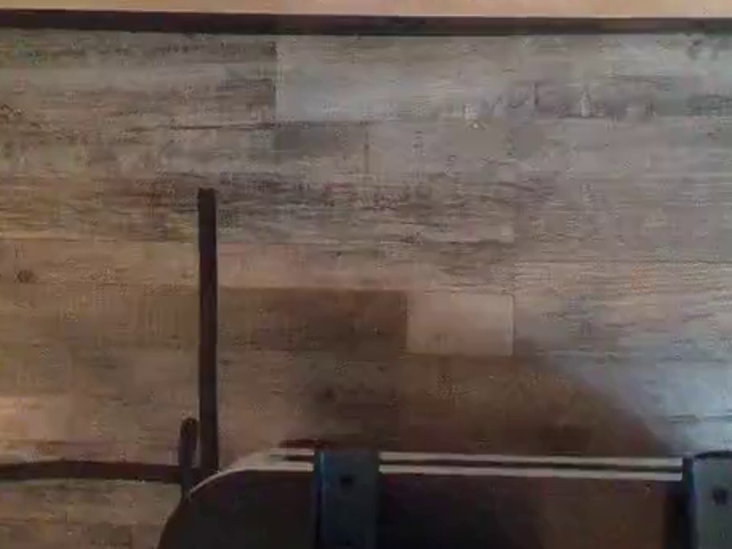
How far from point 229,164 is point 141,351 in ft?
0.710

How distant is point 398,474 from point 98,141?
1.820 feet

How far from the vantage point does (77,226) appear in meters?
1.019

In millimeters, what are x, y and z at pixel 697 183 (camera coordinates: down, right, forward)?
(-89, 323, 947)

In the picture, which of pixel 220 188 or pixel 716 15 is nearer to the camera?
pixel 716 15

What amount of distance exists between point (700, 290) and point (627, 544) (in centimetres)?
39.1

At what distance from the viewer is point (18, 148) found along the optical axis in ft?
3.371

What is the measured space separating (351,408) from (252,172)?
26.5cm

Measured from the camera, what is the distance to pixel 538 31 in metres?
0.966

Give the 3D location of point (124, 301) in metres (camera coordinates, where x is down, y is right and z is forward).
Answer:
(0.029, -0.254, 1.013)

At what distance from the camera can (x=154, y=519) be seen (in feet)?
3.290

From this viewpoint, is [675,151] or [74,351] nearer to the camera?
[675,151]

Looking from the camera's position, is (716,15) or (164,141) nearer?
(716,15)

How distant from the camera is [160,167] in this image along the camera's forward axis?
101.0cm

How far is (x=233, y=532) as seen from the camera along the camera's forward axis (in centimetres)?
65.4

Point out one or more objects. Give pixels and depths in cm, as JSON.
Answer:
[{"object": "grey-brown plank floor", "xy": [348, 250], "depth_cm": 98.7}]

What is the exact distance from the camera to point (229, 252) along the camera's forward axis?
39.40 inches

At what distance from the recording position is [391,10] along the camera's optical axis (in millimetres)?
919
